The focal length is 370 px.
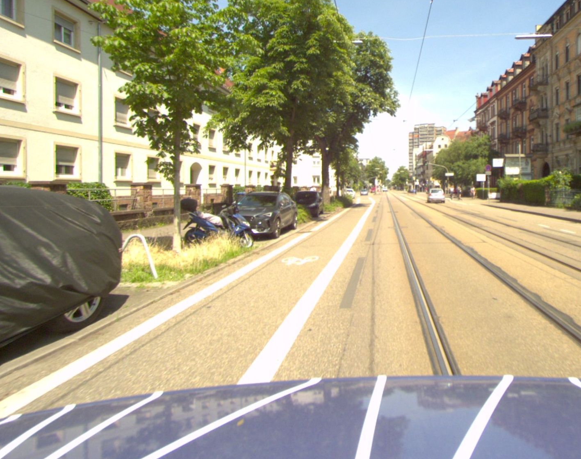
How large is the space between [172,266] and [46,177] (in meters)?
12.8

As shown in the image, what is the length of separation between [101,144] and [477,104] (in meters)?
63.5

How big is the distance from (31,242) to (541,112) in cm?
4245

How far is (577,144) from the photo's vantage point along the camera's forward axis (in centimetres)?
2489

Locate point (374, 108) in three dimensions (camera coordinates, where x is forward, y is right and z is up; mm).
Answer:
(25116, 6069, 8525)

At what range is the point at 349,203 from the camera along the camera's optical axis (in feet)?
109

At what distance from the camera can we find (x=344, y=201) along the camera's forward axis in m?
32.2

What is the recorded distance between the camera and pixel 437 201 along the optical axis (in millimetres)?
33071

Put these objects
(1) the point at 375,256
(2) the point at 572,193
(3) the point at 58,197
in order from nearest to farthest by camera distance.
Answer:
(1) the point at 375,256
(3) the point at 58,197
(2) the point at 572,193

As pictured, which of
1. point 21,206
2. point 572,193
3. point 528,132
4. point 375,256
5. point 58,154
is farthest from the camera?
point 528,132

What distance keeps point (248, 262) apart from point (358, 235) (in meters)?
4.80

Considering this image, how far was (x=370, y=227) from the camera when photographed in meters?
15.3

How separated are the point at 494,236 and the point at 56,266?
1086cm

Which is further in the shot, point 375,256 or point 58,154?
point 58,154

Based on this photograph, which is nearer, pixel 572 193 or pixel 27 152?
pixel 27 152

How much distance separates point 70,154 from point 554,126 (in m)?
39.0

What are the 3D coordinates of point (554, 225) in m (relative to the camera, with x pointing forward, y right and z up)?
(13.66, 11.13, 0.06)

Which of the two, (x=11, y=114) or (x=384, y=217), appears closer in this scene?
(x=11, y=114)

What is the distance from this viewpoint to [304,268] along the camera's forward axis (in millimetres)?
8386

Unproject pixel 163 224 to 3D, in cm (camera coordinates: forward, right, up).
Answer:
(1569, -441, 27)

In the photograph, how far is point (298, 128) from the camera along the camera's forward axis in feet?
57.7

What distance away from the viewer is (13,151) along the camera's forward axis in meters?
17.6

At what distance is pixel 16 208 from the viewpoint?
474 cm
